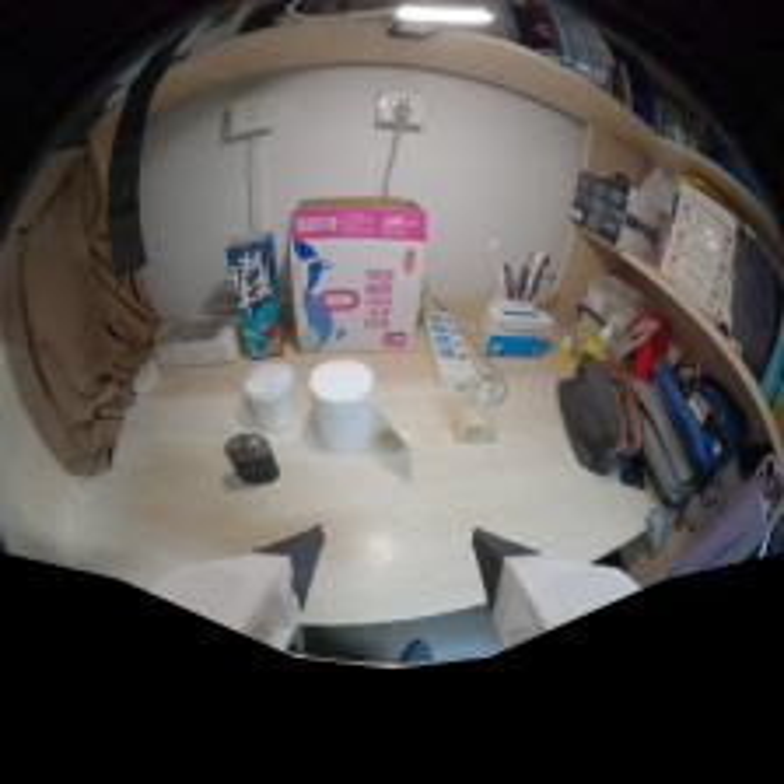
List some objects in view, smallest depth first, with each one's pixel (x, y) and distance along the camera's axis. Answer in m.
black container: [253, 460], 0.330 m
white paper roll: [344, 400], 0.353 m
dark gray pouch: [603, 435], 0.383 m
white cotton swab container: [271, 397], 0.393 m
blue and white box: [250, 260], 0.416 m
clear glass bottle: [474, 421], 0.419 m
pink and white box: [355, 264], 0.460 m
white power strip: [453, 365], 0.533 m
blue and white box: [505, 327], 0.562 m

